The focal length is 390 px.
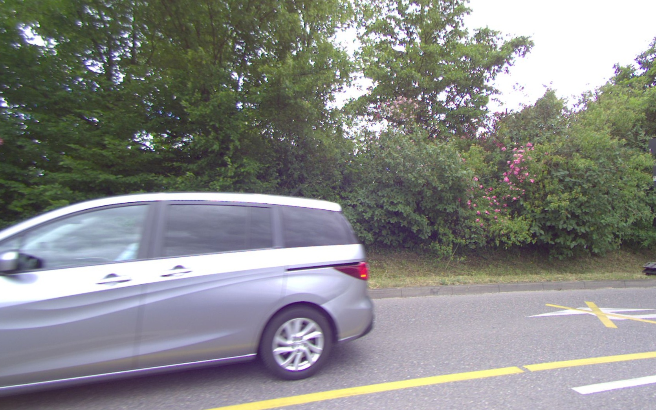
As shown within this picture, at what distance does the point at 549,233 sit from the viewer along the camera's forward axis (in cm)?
1000

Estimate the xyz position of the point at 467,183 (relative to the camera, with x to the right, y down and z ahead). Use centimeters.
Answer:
(306, -45, 833)

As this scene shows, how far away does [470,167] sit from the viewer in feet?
32.6

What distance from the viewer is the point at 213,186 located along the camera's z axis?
24.5ft

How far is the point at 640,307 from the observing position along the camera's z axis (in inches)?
230

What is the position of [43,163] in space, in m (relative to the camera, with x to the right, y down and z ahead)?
(-5.50, -0.77, 7.75)

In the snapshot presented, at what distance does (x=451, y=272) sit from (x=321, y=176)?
13.6ft

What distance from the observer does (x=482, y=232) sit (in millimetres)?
9045

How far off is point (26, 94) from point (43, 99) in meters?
0.54

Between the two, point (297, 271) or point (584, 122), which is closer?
point (297, 271)

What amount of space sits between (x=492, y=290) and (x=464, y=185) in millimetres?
2689

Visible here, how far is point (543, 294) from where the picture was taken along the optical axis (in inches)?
267

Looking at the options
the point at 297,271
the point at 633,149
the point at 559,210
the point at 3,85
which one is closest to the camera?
the point at 297,271

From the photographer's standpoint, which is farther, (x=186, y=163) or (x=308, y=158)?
(x=308, y=158)

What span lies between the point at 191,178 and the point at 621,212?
395 inches

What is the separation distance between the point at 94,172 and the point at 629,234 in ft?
43.5

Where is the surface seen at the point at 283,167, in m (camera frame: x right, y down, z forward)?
(-1.15, -0.94, 10.15)

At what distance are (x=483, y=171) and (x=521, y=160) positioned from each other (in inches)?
34.7

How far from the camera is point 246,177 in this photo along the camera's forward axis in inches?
313

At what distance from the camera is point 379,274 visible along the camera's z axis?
11.9 feet

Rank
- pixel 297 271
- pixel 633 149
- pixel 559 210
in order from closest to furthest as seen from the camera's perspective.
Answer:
pixel 297 271 → pixel 559 210 → pixel 633 149

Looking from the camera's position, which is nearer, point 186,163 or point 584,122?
point 186,163

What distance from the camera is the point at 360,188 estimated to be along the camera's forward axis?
10669mm
